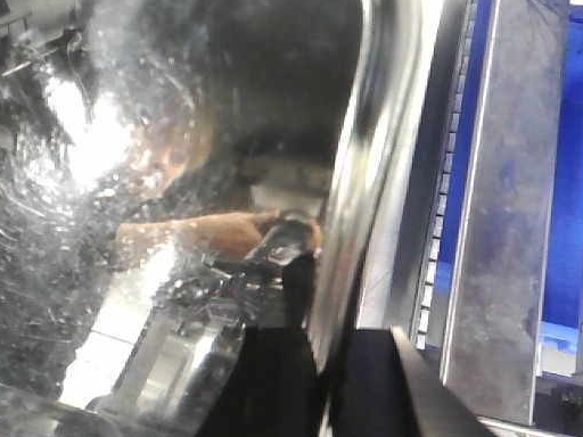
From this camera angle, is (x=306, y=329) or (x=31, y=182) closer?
(x=306, y=329)

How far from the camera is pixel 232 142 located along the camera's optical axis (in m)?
0.256

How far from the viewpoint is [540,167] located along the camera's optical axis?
256mm

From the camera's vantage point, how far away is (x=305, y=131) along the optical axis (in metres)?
0.256

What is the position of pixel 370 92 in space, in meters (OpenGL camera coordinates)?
(0.031, 0.049, -0.217)

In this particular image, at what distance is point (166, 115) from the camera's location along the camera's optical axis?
0.256 m

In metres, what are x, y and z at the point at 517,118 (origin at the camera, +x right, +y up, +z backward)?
(0.110, 0.049, -0.270)

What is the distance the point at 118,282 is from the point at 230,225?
6.8 cm

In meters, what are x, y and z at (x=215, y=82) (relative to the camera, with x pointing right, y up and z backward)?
(-0.033, 0.059, -0.247)

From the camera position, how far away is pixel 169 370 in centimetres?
30.6

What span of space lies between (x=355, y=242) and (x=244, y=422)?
5.3 centimetres

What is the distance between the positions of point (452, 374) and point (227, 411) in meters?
0.185

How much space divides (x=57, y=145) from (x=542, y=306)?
9.86 inches

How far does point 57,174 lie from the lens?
292 millimetres

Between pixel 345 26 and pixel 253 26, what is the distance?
3.9 cm

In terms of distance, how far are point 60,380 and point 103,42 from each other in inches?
7.22

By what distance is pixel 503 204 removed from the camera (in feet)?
0.852

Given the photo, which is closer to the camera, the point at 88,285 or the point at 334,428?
the point at 334,428

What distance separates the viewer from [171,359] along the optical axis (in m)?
0.302

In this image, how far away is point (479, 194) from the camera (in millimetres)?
272
